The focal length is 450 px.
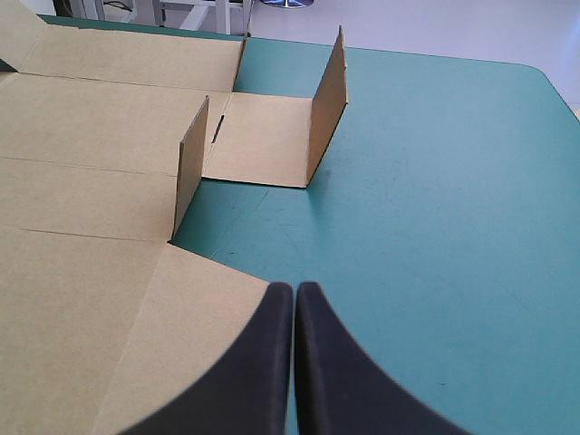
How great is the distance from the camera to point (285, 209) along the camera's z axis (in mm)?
409

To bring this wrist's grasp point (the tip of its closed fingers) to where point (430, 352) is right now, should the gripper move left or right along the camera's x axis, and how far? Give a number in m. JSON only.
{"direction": "right", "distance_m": 0.094}

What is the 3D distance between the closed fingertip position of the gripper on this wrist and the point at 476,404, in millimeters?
218

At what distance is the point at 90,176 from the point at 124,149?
0.167 ft

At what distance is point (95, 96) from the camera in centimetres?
54.9

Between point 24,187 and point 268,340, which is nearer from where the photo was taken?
point 268,340

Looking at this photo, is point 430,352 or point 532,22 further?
point 532,22

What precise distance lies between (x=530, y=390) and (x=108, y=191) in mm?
367

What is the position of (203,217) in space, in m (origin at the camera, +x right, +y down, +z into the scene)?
(-0.075, 0.018, 0.395)

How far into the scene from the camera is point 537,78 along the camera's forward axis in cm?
66.9

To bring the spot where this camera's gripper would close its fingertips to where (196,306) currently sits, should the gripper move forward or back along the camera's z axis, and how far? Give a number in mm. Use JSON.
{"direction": "forward", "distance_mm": 199}

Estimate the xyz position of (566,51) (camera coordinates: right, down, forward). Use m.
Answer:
(1.238, -0.648, 2.013)

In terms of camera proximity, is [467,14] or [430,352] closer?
[430,352]

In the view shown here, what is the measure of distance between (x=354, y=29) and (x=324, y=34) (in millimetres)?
161

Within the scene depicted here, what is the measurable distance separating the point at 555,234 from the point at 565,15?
2542 millimetres

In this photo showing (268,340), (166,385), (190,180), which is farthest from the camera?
(190,180)

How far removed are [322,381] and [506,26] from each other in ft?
8.308

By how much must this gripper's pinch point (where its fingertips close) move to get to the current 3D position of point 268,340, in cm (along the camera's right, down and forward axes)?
(-0.5, -0.4, -3.4)

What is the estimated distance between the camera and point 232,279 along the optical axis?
34.3 cm

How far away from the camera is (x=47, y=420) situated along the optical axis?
0.257m

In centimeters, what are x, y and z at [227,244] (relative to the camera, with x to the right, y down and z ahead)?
(-5.1, 4.0, 37.2)

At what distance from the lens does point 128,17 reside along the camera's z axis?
189.7 centimetres

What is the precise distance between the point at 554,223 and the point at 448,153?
0.420 ft

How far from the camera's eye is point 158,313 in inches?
12.43

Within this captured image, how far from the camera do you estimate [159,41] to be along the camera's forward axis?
2.104ft

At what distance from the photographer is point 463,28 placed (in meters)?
2.170

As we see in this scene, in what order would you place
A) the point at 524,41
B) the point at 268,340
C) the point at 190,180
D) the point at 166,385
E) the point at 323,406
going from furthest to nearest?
the point at 524,41 → the point at 190,180 → the point at 166,385 → the point at 268,340 → the point at 323,406
